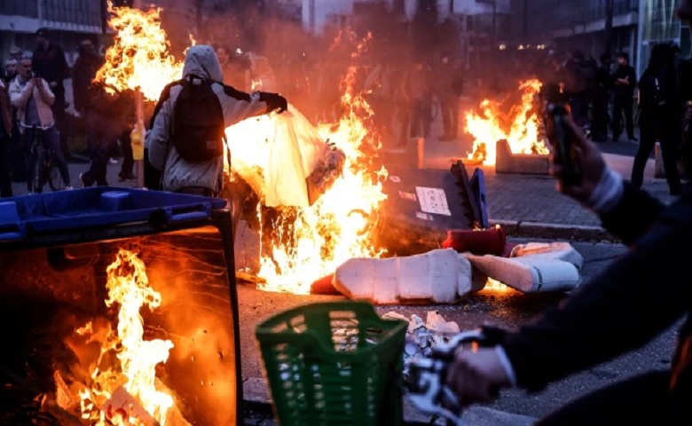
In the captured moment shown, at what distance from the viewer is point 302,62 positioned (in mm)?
18125

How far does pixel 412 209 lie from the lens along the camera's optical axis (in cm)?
783

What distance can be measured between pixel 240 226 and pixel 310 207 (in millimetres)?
2516

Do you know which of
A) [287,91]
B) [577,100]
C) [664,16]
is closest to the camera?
[287,91]

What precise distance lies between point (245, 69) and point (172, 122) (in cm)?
589

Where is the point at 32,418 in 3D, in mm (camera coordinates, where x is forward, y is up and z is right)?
(4023, -958, -1462)

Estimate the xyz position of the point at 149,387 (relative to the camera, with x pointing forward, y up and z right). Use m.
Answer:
(4.35, -0.88, -0.99)

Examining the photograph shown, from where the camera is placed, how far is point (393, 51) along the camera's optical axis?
22.6 meters

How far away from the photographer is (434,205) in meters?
7.91

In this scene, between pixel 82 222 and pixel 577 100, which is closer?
pixel 82 222

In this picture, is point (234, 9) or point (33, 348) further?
point (234, 9)

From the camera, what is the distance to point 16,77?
40.0 ft

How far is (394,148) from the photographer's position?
51.7 feet

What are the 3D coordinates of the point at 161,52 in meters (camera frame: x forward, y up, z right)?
(8.38, 1.56, -1.79)

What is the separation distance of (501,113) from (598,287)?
48.7ft

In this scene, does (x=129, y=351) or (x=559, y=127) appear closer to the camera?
(x=559, y=127)

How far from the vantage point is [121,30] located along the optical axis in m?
8.47

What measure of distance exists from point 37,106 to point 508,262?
26.4 ft

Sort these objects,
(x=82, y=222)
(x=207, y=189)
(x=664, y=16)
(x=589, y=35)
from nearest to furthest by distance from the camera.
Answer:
(x=82, y=222) < (x=207, y=189) < (x=664, y=16) < (x=589, y=35)

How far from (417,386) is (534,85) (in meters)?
16.9

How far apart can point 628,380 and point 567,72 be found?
19445mm

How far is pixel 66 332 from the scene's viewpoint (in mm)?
4254

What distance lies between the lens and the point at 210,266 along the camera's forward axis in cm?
408
